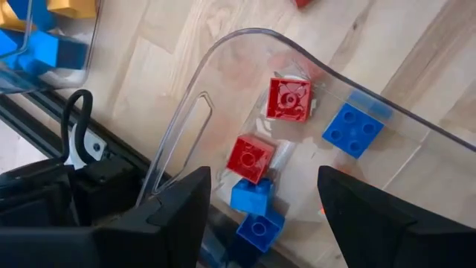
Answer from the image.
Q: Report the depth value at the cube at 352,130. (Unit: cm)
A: It's about 17.7 cm away.
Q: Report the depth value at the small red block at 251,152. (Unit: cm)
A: It's about 20.8 cm away.
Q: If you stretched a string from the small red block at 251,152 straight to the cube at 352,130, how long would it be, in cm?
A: Just about 8.2 cm.
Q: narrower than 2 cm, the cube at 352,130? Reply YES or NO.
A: NO
